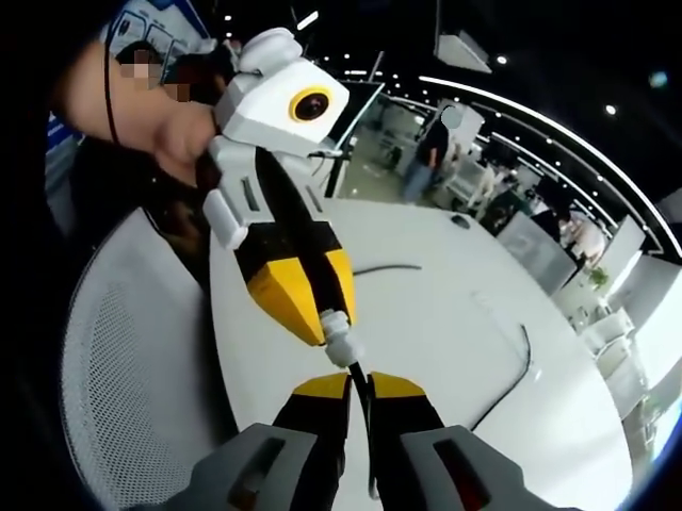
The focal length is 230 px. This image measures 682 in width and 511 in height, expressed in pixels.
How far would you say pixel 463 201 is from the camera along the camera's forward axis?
2.65 metres

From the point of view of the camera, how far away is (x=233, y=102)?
9.1cm

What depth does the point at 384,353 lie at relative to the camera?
0.33m

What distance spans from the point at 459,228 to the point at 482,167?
2174 mm

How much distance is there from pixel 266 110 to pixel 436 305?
1.523ft

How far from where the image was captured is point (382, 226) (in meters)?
0.65

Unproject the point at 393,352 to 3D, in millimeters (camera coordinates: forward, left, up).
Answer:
(339, -69, -142)

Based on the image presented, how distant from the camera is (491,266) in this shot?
0.72 meters

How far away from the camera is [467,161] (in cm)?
248.0

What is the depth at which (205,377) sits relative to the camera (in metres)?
0.22

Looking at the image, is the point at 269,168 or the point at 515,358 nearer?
the point at 269,168

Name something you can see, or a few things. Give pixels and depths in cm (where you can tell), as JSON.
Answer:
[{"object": "cable", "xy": [360, 374]}, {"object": "mesh chair", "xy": [117, 352]}, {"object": "gland", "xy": [338, 332], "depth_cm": 11.2}]

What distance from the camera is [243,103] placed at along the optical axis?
90 millimetres

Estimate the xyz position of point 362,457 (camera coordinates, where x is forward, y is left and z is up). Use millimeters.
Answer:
(200, -15, -235)

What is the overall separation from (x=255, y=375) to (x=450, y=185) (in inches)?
123.95

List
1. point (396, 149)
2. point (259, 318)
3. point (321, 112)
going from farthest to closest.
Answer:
point (396, 149)
point (259, 318)
point (321, 112)

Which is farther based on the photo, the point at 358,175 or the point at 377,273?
the point at 358,175

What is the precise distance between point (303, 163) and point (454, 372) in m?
0.39
